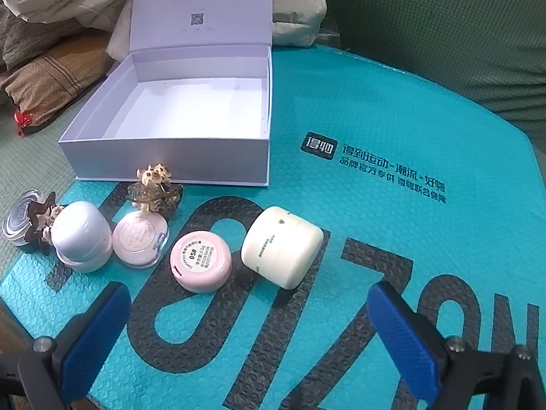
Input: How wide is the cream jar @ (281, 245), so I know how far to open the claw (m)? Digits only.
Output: 0.051
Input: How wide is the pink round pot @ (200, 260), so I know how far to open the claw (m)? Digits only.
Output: 0.048
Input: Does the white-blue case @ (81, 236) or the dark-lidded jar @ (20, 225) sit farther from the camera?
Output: dark-lidded jar
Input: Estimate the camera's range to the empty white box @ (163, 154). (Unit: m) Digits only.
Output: 0.253
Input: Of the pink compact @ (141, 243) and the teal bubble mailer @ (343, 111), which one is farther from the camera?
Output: teal bubble mailer
